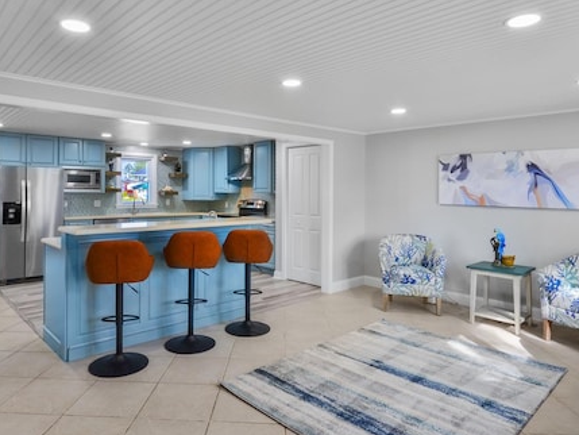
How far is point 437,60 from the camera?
287 cm

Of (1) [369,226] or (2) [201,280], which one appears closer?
(2) [201,280]

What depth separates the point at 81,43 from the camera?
8.01 ft

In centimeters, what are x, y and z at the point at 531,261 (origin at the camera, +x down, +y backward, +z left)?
(50, -483, -270)

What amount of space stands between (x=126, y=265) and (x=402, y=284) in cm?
312

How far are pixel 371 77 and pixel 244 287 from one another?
2382 millimetres

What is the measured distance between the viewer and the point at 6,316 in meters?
4.24

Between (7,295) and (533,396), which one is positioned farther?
(7,295)

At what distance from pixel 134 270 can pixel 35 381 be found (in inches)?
41.1

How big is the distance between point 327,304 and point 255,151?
3.03 meters

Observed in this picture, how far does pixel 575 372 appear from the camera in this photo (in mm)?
3390

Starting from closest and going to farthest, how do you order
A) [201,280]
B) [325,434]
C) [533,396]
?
[325,434]
[533,396]
[201,280]

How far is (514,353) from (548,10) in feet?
9.26

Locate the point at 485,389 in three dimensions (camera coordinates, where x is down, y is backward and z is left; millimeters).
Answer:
(1212, -2986, -1365)

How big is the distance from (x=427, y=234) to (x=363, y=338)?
2226 mm

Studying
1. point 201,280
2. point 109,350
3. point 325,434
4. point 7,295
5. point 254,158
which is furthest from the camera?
point 254,158

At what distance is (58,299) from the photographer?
3.32 m

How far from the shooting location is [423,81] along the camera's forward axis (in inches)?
133

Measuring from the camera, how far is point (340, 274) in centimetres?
588

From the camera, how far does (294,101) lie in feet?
13.4

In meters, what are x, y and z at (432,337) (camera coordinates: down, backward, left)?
(1.15, -4.05, -1.36)

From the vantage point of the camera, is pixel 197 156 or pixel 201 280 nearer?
pixel 201 280

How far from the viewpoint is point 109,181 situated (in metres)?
7.34
